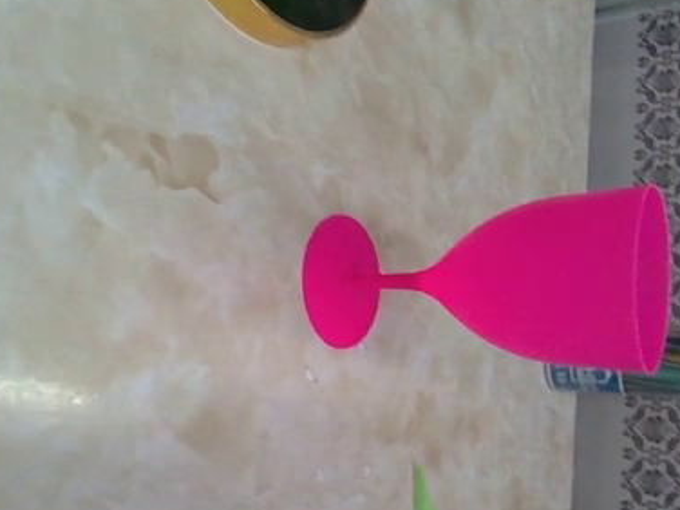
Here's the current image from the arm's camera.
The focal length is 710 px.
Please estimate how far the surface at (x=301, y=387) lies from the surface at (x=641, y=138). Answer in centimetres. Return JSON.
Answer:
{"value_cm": 66.6}
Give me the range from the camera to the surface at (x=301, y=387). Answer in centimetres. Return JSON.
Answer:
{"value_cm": 36.5}
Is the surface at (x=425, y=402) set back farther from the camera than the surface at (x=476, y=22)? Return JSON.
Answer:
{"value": false}
